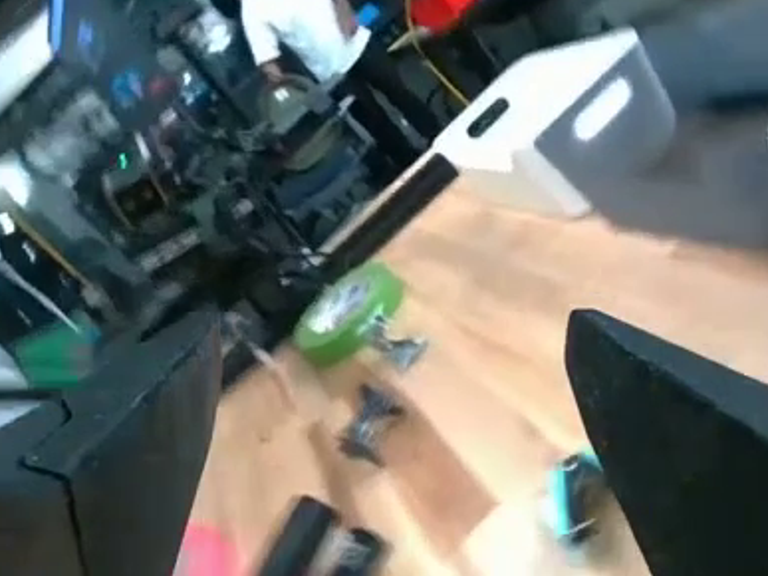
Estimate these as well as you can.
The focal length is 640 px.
**If the hand keeps moving straight where it points, how far until the fingertips are level with the white bin at (497, 157)?**
422 millimeters

**How far across, left or right, is the white bin at (497, 157) from the jaws?**
Right: 116 millimeters

